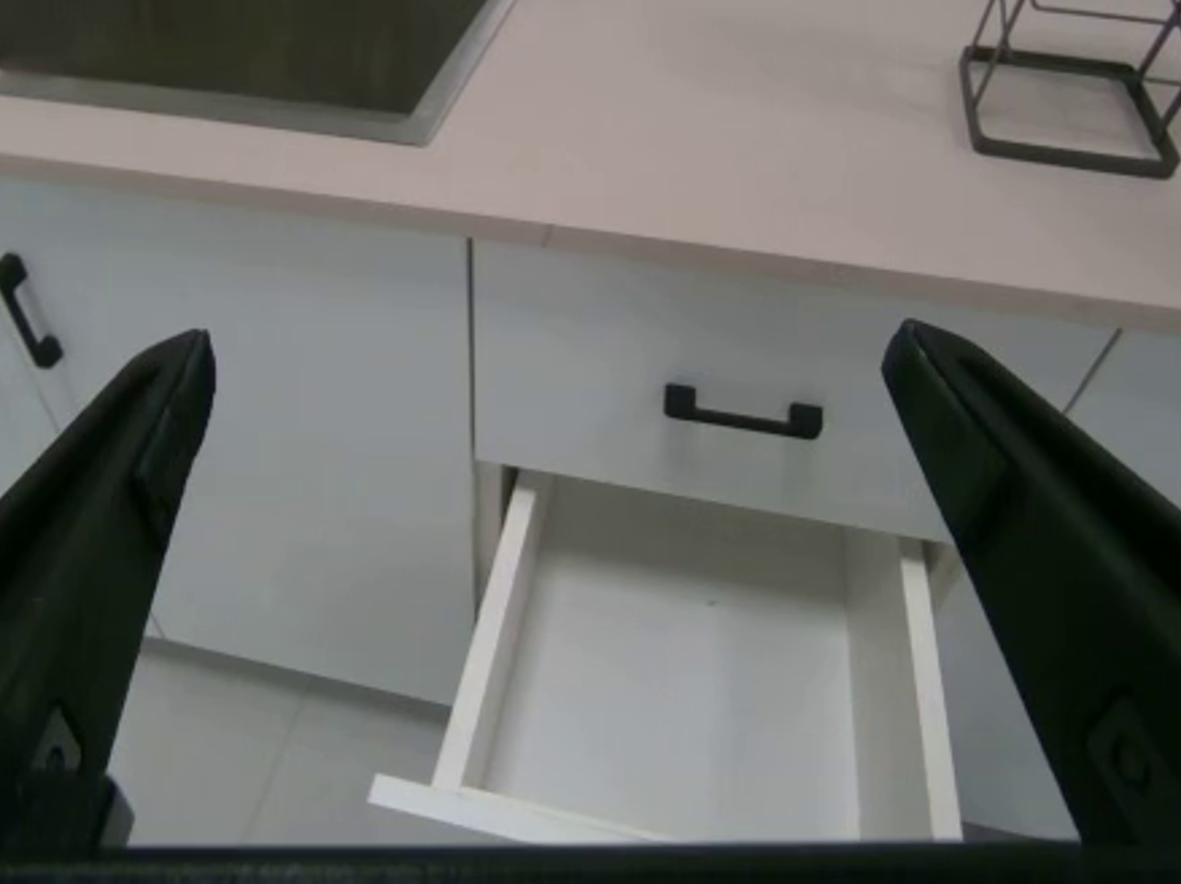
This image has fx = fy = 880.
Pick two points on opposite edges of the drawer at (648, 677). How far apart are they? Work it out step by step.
Real size ≈ 32.6 cm
Endpoints: (473, 646), (946, 730)
Apparent size = √((946 − 473)² + (730 − 646)²) = 480 px
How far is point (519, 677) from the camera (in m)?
0.749
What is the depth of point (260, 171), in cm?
54.5
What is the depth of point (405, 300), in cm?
58.7
